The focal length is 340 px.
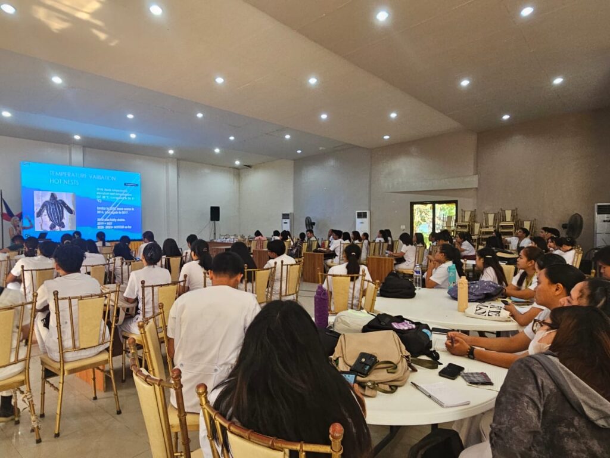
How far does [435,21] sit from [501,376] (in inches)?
170

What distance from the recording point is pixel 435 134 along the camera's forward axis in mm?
10047

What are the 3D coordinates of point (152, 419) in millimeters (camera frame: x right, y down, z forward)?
(-513, 641, 1152)

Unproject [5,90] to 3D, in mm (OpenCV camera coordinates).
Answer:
(-5570, -2566, 6363)

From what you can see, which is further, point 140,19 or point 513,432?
point 140,19

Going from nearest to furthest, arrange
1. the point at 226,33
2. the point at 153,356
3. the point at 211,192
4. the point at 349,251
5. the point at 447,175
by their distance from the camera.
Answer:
the point at 153,356, the point at 349,251, the point at 226,33, the point at 447,175, the point at 211,192

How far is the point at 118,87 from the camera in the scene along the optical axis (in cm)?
627

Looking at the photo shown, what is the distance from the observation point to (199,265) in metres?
3.63

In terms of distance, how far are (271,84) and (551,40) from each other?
13.8 feet

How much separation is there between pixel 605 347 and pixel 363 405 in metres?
0.72

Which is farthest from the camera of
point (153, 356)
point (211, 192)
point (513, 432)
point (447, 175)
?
point (211, 192)

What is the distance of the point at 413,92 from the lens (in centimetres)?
661

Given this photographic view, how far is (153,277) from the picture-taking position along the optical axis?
123 inches

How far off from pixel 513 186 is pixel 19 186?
45.3 feet

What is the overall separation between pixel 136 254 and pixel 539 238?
30.8ft

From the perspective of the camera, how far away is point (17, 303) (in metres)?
2.16

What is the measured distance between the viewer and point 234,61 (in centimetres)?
517

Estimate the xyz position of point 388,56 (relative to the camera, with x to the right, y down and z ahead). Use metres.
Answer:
(1.27, -2.61, 5.19)

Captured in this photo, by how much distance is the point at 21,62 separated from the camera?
526cm

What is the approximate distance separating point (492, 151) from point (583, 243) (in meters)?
3.12

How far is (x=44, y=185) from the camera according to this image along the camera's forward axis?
1009cm

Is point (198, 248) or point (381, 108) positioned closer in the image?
point (198, 248)

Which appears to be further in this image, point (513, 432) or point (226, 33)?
point (226, 33)
